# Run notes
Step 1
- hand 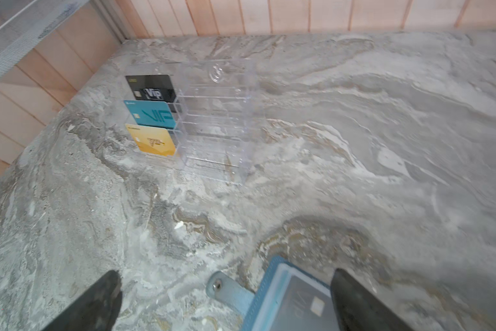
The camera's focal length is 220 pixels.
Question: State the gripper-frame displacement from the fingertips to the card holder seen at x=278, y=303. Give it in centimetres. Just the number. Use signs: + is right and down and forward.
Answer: 4.9, 10.2, 5.2

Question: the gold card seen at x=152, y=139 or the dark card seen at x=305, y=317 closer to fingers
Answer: dark card

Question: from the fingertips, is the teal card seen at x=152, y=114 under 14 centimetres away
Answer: No.

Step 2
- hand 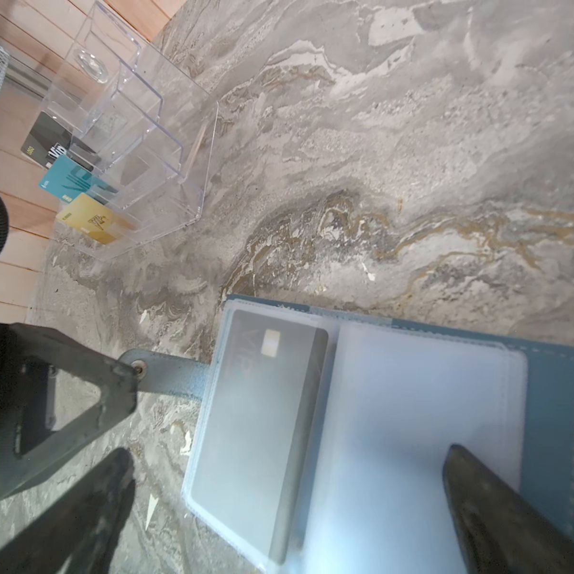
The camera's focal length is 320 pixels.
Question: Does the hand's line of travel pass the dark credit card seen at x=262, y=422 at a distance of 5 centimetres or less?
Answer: Yes.

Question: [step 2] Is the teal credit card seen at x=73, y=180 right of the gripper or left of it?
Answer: left

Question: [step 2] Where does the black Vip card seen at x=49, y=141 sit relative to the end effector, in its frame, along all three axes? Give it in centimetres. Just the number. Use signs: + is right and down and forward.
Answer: -21.9, -6.1, 26.6

